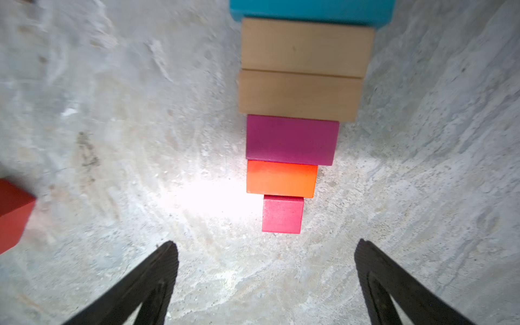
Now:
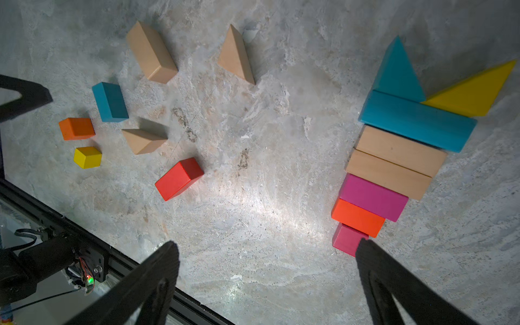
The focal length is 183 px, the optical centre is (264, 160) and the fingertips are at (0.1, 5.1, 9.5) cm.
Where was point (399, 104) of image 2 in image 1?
out of view
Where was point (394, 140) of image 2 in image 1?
[293, 32]
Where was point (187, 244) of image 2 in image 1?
[73, 307]
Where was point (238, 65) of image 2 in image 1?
out of view
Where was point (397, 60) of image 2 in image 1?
out of view
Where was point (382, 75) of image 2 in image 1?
out of view
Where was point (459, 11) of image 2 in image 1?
out of view
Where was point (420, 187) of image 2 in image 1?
[351, 100]
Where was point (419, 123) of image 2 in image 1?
out of view
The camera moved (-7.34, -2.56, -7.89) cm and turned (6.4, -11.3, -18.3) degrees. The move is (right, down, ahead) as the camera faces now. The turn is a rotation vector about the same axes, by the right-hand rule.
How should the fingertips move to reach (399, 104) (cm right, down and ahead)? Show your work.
Match in image 1: out of view, so can't triangulate
Depth ≈ 17.5 cm
Right of the camera ≈ 12.9 cm
Down from the camera ≈ -5.0 cm
Offset = (right, down, depth) − fingertips = (12.9, -5.0, 17.5) − (0.1, 5.1, 9.5) = (12.8, -10.1, 8.0) cm
If I closed now, would that point be between the fingertips? no
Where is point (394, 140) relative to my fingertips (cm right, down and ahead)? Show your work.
Match in image 1: (293, 32)
Lens distortion: small
Without the rotation = (293, 32) rotated by (-6.4, 11.3, 18.3) degrees = (365, 73)
Disparity in y = 73 − 140 = -67 px
Pixels from centre = 73 − 160 = -87 px
Depth = (focal length × move down − pixels from centre × move ahead) ÷ disparity = (183 × (-2.56) − (-87) × (-7.89)) ÷ (-67) = (-468.48 − 686.43) ÷ (-67) = -1154.91 ÷ (-67) = 17.2 cm
Right of the camera = (x − centre x) × depth ÷ focal length = (394 − 264) × 17.2 ÷ 183 = 12.2 cm
Down from the camera = (y − centre y) × depth ÷ focal length = (140 − 160) × 17.2 ÷ 183 = -1.9 cm
Offset = (right, down, depth) − fingertips = (12.2, -1.9, 17.2) − (0.1, 5.1, 9.5) = (12.1, -7.0, 7.7) cm
If I closed now, would that point be between the fingertips? no
